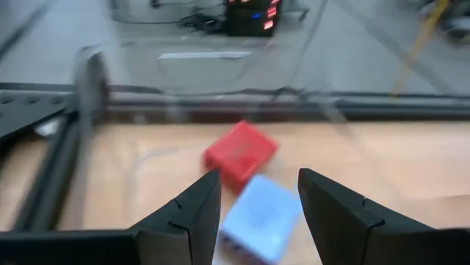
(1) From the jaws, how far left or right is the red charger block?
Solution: 0.7 centimetres to the left
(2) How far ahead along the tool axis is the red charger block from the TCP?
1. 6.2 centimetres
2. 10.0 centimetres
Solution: 2. 10.0 centimetres
